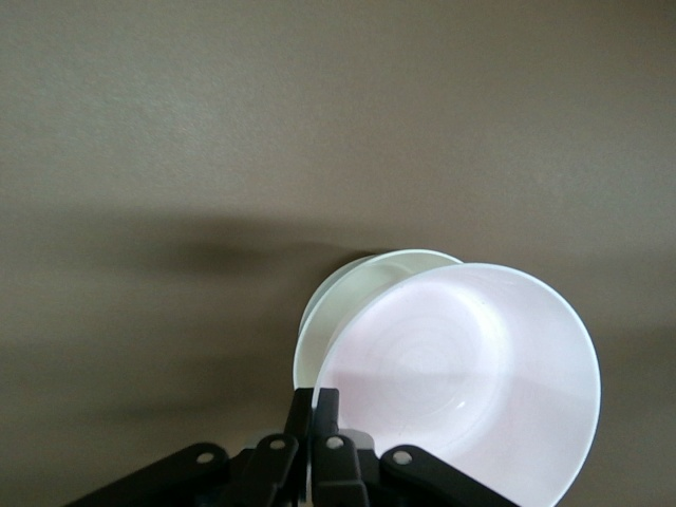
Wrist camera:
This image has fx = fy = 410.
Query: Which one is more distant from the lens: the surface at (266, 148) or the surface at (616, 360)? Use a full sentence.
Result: Of the surface at (266, 148) and the surface at (616, 360), the one sitting further away is the surface at (616, 360).
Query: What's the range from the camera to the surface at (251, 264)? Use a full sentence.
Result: The distance between the lens and the surface at (251, 264) is 22.3 centimeters.
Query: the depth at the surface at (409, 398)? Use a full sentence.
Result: Relative to the camera, the surface at (409, 398) sits at a depth of 20.5 centimeters.
